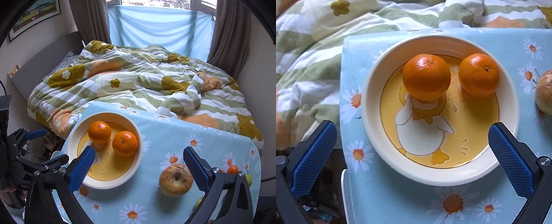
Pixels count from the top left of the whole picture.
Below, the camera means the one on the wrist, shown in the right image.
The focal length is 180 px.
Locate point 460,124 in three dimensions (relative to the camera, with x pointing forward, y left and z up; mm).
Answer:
(231, -60, -18)

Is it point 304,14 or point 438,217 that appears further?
point 304,14

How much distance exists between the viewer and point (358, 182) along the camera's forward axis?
7.99 inches

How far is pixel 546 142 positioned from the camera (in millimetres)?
234

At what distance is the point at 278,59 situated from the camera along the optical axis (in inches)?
17.09

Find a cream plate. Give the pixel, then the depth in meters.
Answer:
[383,152], 0.184 meters

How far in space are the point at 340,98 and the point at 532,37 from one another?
1.294 feet

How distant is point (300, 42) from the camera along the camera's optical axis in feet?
1.490

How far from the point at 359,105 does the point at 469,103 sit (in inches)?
5.86

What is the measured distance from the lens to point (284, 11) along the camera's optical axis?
0.460 metres

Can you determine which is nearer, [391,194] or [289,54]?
[391,194]

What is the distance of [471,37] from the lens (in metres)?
0.290

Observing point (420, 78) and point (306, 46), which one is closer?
point (420, 78)

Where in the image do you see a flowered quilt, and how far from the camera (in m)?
(313, 9), 0.453 m

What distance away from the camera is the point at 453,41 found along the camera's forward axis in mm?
244

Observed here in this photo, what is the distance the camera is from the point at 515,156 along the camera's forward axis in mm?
81

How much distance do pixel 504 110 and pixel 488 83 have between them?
0.169ft

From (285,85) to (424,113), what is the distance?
0.436 metres

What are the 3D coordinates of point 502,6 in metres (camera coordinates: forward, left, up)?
(0.600, -0.383, 0.425)
